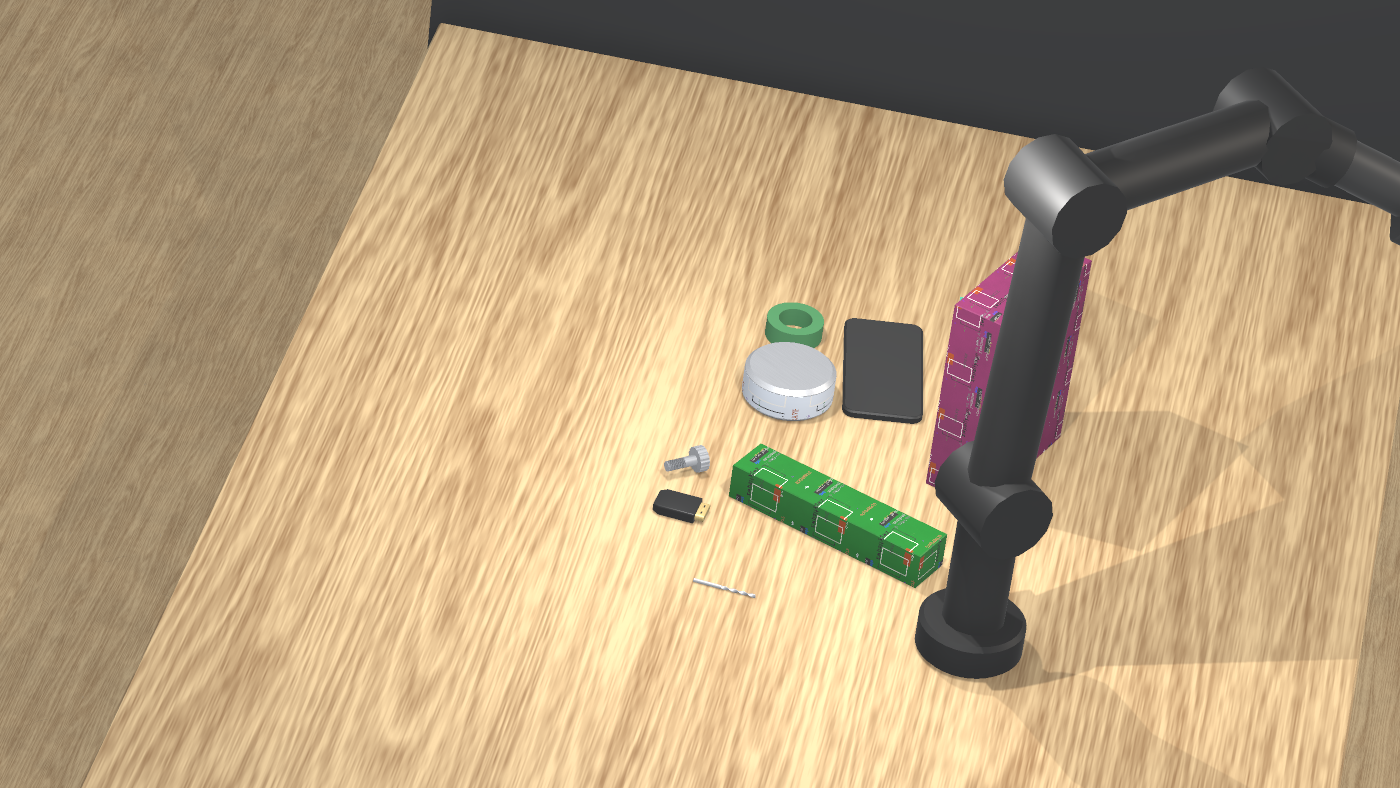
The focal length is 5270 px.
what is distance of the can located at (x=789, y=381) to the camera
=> Depth: 15.9 feet.
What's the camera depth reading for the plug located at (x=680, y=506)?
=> The plug located at (x=680, y=506) sits about 15.4 feet away.
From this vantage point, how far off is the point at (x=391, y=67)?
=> Depth: 21.9 feet.
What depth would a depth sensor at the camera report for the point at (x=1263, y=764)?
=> 14.8 feet or so.
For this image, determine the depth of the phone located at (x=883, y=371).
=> That's 16.1 feet.
